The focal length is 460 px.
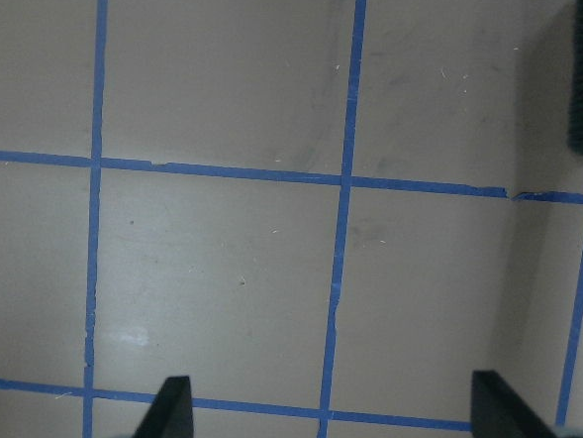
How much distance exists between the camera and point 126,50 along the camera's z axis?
17.11 inches

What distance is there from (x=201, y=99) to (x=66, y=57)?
0.442ft

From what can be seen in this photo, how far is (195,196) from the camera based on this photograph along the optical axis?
17.69 inches

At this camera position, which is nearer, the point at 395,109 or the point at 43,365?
the point at 395,109

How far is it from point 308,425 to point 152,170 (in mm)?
302

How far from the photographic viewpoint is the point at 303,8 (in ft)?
1.390

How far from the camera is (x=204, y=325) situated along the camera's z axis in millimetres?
465

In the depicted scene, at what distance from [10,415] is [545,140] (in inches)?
24.03

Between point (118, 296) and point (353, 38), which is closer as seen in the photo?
point (353, 38)

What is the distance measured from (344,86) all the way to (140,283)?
0.915 feet

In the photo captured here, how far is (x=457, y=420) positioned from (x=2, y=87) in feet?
1.835

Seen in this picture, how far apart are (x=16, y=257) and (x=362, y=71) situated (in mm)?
389

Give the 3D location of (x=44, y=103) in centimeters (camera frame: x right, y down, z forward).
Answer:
(-24.0, -11.2, 44.4)

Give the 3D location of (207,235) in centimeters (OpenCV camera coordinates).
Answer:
(-8.3, 1.6, 45.4)

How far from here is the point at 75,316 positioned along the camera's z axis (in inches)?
18.50

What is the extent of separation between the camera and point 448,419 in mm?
466

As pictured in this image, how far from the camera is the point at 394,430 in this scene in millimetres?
470

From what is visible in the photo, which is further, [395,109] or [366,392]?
[366,392]

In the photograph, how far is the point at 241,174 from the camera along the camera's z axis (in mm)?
445

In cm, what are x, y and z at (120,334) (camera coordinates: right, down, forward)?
(-17.5, 11.8, 47.0)

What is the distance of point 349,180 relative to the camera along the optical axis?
0.441 m
